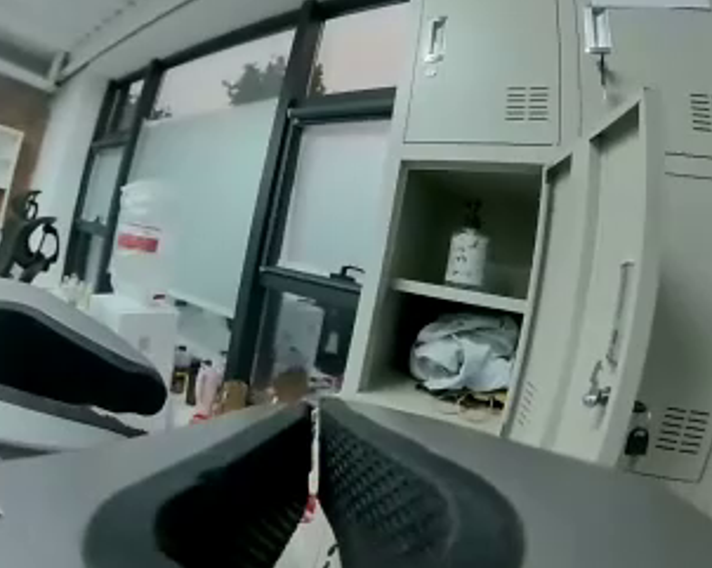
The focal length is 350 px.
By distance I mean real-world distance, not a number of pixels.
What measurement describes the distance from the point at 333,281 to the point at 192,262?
1.06 metres

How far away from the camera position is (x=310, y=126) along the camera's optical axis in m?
1.67

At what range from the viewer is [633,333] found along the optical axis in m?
0.26

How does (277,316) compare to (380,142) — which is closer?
(380,142)

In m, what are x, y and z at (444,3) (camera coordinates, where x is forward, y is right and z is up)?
(0.575, 0.192, 0.547)

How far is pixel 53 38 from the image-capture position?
2460 mm

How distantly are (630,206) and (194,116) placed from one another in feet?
8.41

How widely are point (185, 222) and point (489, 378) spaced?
207.1cm

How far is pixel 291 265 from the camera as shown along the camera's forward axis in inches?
67.72

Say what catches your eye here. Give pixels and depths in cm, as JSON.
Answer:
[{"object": "bottle", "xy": [470, 253], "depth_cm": 65.9}]

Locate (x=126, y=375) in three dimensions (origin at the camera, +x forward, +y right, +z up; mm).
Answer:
(139, -100, -44)

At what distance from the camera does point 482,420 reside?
59.2cm

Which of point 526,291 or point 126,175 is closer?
point 526,291

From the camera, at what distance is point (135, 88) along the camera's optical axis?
8.906ft

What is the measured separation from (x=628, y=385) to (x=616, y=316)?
67mm

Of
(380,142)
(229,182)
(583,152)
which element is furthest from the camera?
(229,182)

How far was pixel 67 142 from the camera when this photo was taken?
270.3 centimetres

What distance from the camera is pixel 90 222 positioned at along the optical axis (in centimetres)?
280.4
